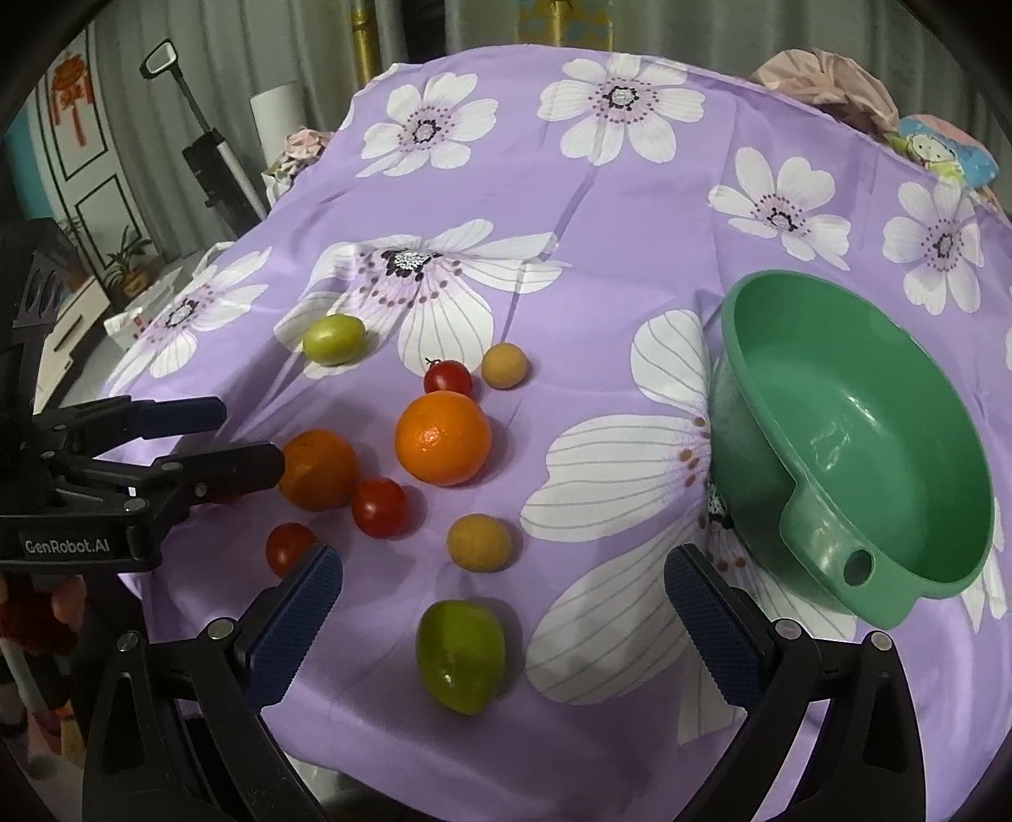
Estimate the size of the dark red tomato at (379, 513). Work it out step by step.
Real size ≈ 2.8 cm
Opposite edges: (379, 477), (379, 538)
Size in the image = 538 − 477 = 61 px
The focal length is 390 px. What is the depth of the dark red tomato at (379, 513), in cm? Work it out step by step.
Distance from the camera = focal length × real size / size in the image = 390 × 2.8 / 61 = 17.9 cm
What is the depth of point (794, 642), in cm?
5.5
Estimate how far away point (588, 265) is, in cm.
30.6
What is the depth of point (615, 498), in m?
0.174
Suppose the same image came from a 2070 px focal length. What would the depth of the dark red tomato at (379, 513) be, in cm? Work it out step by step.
Distance from the camera = focal length × real size / size in the image = 2070 × 2.8 / 61 = 95.0 cm
